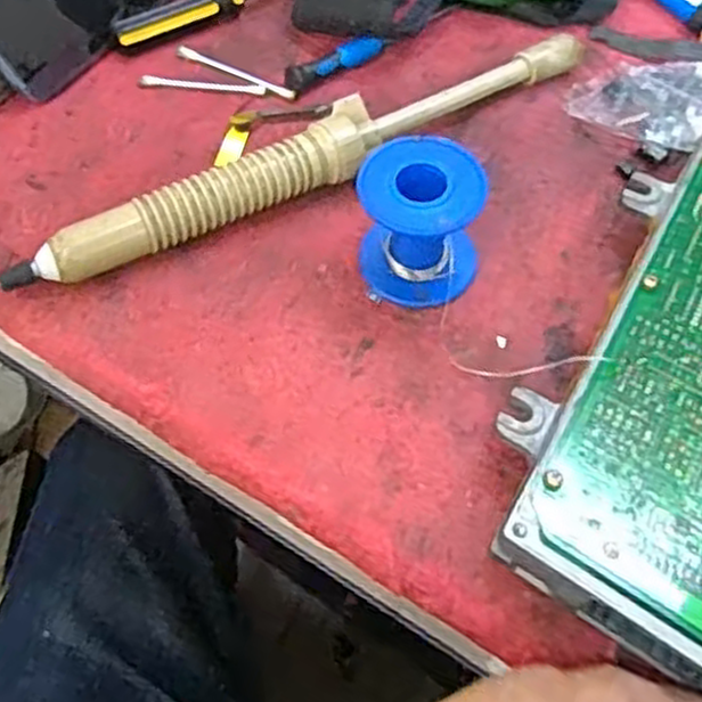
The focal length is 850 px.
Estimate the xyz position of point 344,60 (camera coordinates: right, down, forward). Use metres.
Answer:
(-0.004, -0.164, 0.461)

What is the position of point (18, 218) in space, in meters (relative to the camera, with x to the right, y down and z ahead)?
(-0.156, -0.062, 0.381)

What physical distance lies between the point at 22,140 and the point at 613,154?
1.003 feet

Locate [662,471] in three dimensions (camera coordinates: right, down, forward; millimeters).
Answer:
(114, 40, 351)

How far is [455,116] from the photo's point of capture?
44.9 centimetres

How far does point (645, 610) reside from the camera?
0.329 metres

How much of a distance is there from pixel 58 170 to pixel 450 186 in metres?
0.187

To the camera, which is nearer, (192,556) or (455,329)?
(455,329)

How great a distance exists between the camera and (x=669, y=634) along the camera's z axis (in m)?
0.327

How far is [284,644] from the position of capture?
633mm

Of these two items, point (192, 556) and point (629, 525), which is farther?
point (192, 556)

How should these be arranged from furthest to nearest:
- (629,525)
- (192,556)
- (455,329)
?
1. (192,556)
2. (455,329)
3. (629,525)

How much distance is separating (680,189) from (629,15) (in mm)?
152

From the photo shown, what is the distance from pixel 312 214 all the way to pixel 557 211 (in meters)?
0.121

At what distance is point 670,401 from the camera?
1.197 ft

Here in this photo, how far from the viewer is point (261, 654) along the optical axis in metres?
0.628

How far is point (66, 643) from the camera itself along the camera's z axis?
1.887 feet

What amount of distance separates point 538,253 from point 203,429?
177mm

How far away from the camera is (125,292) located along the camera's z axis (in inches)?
15.46

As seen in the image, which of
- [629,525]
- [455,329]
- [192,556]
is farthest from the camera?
[192,556]

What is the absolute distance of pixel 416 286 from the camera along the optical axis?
0.403m

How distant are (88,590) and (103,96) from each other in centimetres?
33.9
